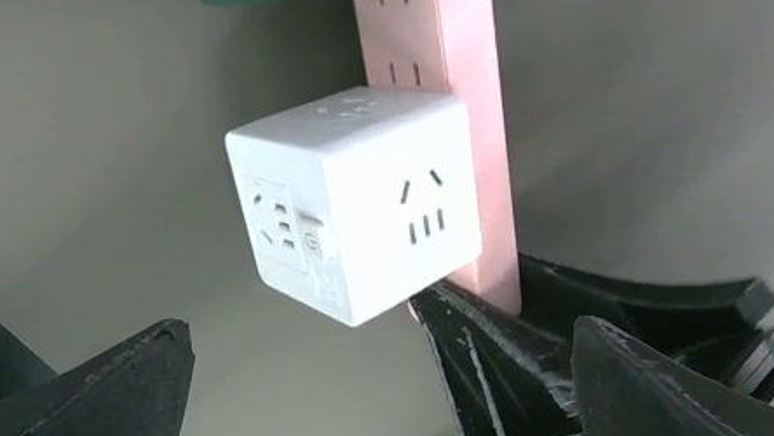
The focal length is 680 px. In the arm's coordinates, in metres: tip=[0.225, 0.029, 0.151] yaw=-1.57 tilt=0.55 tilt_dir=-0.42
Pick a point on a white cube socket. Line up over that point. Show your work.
White cube socket: pixel (356, 180)
Going straight down, the gripper lands at: (332, 240)
Error right in the image: about 0.009 m
Error up in the image: about 0.017 m
Image right, in the arm's axes = (cos(yaw), sin(yaw)) = (cos(-1.57), sin(-1.57)) = (0.001, -1.000)
Image up, in the arm's axes = (-sin(yaw), cos(yaw)) = (1.000, 0.001)
Move = error right * image right + error up * image up = 0.009 * (0.001, -1.000) + 0.017 * (1.000, 0.001) = (0.017, -0.009) m
Goal = tip + move = (0.225, 0.029) + (0.017, -0.009) = (0.242, 0.020) m
Distance to move = sqrt(0.017^2 + (-0.009)^2) = 0.019 m
Lined up to begin with (within 0.02 m)? 0.019 < 0.02, so yes
